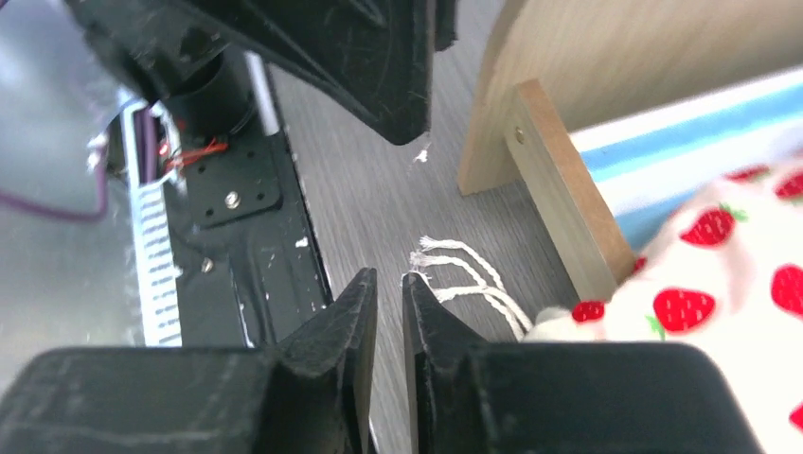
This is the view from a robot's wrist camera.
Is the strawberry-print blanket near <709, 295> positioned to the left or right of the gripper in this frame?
Pretty sure it's right.

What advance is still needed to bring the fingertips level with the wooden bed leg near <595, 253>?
Approximately 2.5 cm.

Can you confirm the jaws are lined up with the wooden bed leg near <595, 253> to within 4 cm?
no

